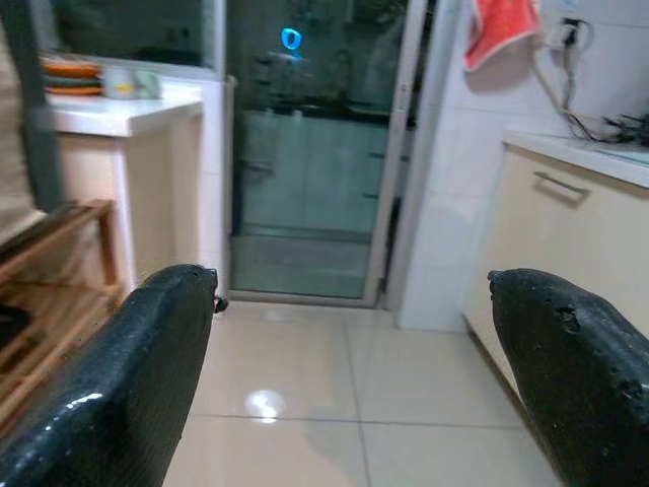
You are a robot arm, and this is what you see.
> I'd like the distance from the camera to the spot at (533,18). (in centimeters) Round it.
I'd estimate 104cm.
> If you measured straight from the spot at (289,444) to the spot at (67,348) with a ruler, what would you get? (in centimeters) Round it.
It comes to 55cm.
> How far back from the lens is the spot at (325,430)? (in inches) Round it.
Estimated at 41in.
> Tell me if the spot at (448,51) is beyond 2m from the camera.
No.
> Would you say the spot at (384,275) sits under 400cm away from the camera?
Yes.
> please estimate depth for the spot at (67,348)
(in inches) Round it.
It's 29in away.
